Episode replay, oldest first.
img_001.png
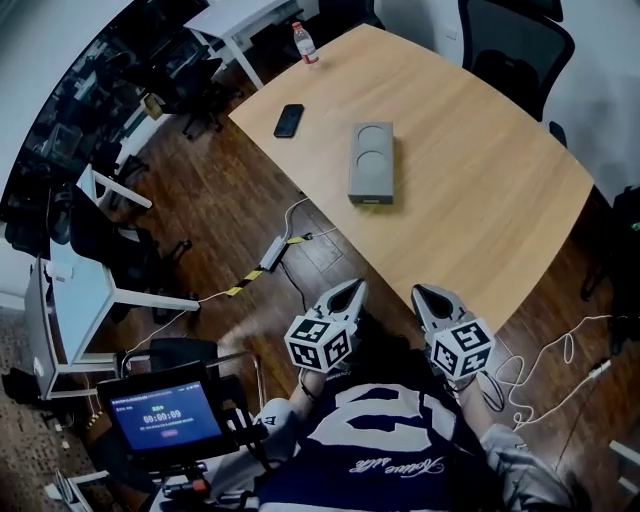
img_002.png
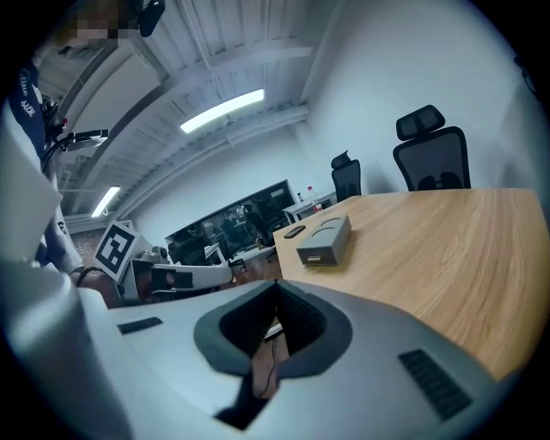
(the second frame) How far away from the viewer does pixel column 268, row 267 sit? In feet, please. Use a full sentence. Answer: Pixel column 268, row 267 appears at a camera distance of 7.2ft.
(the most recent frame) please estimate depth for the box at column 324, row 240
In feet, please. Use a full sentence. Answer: The photo places the box at column 324, row 240 at a depth of 1.2ft.
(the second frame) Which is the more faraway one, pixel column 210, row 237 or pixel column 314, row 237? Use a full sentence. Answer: Between pixel column 210, row 237 and pixel column 314, row 237, the object deeper in the scene is pixel column 210, row 237.
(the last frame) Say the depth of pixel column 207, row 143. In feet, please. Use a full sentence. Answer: The estimated depth of pixel column 207, row 143 from the camera is 7.0ft.
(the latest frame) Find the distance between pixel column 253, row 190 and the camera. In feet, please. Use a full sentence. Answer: Along the camera's viewing axis, pixel column 253, row 190 is 9.5ft out.
